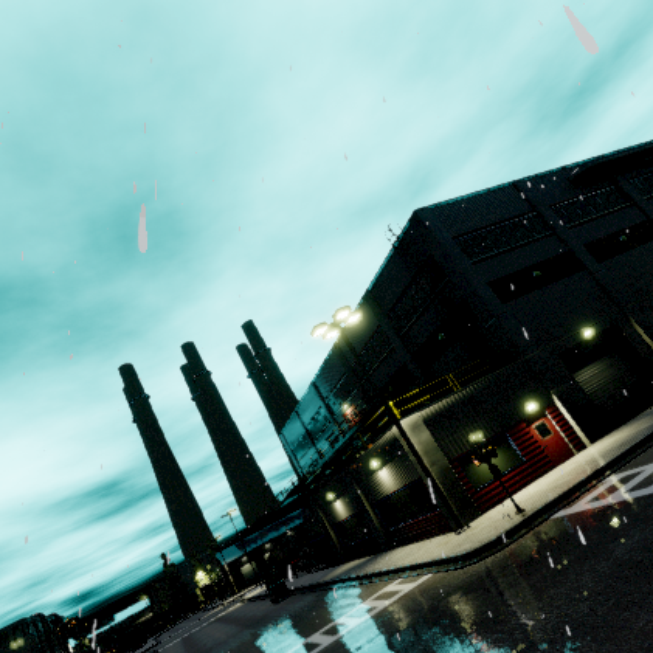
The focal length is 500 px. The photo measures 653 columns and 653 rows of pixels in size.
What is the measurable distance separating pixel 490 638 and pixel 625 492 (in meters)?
6.94

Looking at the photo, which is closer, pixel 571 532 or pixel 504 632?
pixel 504 632

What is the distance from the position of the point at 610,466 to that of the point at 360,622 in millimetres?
9622

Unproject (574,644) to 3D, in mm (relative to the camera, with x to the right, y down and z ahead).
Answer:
(3302, 4283, 6770)

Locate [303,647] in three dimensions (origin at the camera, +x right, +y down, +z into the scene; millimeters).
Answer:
(-783, 10320, 15508)

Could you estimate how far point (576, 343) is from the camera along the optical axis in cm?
2710

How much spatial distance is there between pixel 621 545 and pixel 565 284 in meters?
22.0

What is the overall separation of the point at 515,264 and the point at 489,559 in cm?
1895

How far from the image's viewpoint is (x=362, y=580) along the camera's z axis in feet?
73.2

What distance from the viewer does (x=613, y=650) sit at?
6140mm

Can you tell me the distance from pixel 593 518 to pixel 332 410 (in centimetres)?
3559

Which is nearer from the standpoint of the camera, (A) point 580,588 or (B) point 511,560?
(A) point 580,588

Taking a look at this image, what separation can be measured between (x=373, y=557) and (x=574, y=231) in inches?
897

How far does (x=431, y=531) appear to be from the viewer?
74.8 feet

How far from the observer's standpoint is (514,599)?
972cm

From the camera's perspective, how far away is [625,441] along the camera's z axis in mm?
19529

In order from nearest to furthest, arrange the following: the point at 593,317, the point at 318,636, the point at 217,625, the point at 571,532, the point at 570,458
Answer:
1. the point at 571,532
2. the point at 318,636
3. the point at 570,458
4. the point at 593,317
5. the point at 217,625

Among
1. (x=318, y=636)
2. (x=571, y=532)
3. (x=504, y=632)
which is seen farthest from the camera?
(x=318, y=636)

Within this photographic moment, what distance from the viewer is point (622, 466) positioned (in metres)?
16.6

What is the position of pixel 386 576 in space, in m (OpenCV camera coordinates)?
(2.38, 10.12, 19.90)

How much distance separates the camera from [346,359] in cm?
4141

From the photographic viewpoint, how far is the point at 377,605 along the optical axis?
51.7ft

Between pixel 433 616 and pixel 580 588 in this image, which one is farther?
pixel 433 616
